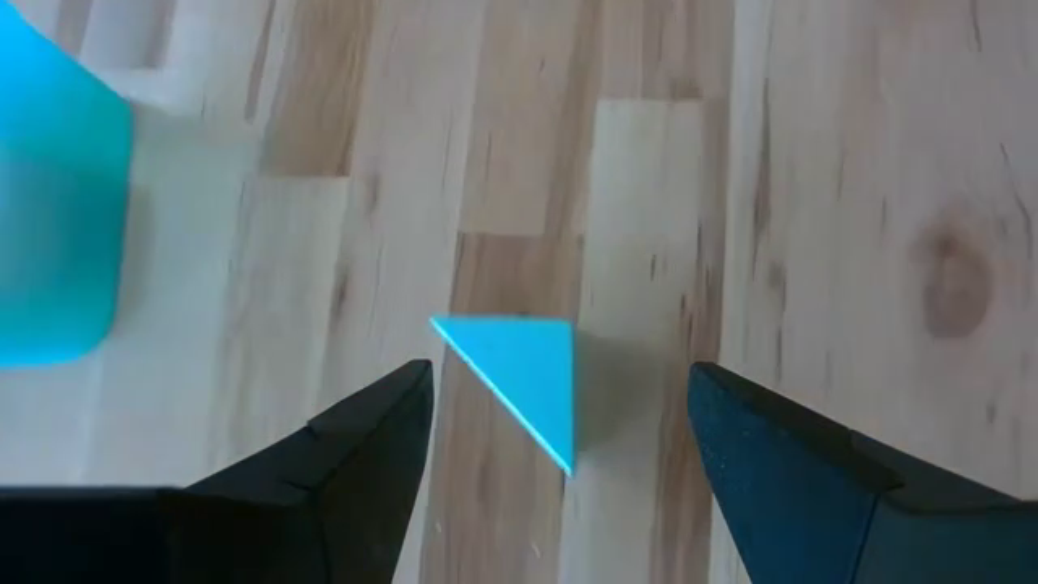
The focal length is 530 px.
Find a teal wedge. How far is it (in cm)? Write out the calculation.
Pixel: (523, 385)
Edges: (499, 399), (573, 331)
Size in pixels = sqrt((573 - 499)**2 + (399 - 331)**2) = 100 px
Real size ~ 2.7 cm
Depth = focal length * real size / size in pixels = 530 * 2.7 / 100 = 14.3 cm
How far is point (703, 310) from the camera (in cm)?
16.5
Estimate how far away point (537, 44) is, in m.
0.188
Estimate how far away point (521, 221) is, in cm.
17.9
